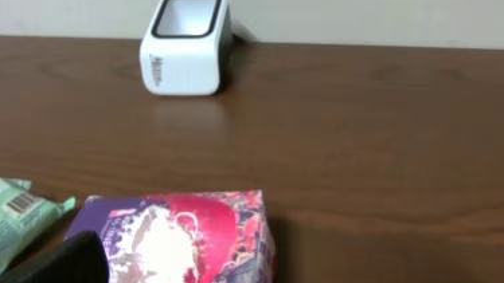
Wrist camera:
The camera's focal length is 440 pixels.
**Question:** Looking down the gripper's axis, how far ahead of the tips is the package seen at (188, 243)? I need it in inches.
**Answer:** 4.5

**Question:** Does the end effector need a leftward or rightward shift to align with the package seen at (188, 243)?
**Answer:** left

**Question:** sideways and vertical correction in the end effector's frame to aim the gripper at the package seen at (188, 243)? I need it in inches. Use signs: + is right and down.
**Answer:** [-2.8, 3.8]

